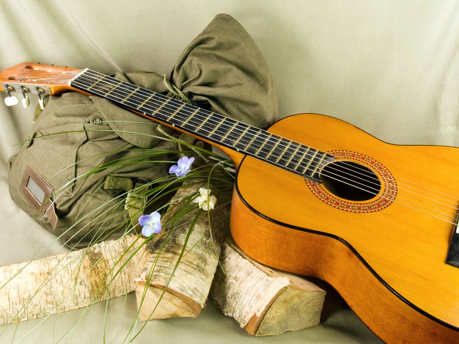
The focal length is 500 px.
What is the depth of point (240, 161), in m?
0.828
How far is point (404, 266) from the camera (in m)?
0.698
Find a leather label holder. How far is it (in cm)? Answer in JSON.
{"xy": [39, 194], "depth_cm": 91.1}
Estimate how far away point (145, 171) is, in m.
0.911
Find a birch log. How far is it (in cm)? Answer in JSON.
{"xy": [187, 269], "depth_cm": 77.9}
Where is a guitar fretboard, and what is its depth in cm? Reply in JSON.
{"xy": [208, 125], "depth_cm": 85.9}
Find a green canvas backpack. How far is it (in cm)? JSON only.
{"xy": [127, 133], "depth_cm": 88.3}
